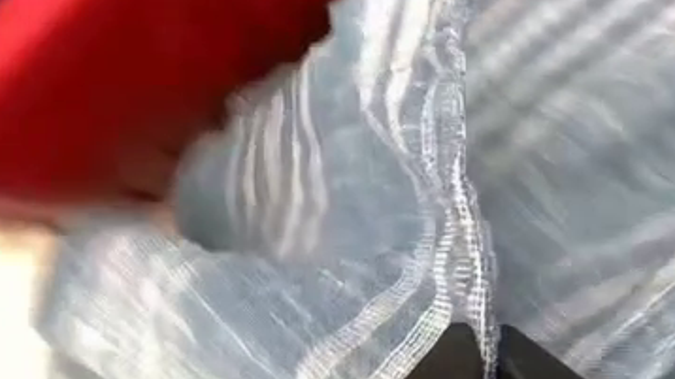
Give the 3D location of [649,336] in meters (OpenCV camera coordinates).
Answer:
(0.152, 0.071, 0.275)

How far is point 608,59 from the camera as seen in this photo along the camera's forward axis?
1.043 ft

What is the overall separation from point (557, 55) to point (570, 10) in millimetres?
26

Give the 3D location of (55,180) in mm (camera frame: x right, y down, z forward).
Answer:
(-118, -3, 280)

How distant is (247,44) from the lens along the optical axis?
32.6 centimetres

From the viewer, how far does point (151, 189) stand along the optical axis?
36.2cm

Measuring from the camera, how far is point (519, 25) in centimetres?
32.9

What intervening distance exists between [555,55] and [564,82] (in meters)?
0.01

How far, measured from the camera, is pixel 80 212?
31.8cm

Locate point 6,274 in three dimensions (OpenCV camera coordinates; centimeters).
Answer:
(-22.4, 6.0, 44.8)

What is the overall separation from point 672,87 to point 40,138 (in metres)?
0.30

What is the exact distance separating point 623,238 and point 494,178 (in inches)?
2.93

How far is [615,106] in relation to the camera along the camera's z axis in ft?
1.03

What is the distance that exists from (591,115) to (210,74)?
197 mm

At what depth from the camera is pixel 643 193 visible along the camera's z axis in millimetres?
305

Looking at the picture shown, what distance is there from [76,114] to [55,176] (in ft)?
0.12

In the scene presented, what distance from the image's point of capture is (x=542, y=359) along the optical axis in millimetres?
84

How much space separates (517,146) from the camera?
32.2 centimetres
